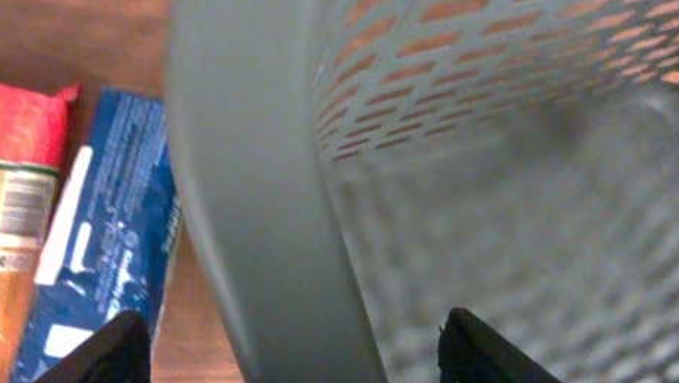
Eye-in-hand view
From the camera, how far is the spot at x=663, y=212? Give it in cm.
38.6 cm
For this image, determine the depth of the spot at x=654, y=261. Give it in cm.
37.7 cm
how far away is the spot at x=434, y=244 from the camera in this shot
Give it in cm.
33.7 cm
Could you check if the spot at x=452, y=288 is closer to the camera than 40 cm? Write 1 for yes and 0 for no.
1
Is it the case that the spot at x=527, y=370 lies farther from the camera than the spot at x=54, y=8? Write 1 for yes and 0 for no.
0
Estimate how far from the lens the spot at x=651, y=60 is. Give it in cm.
33.3 cm
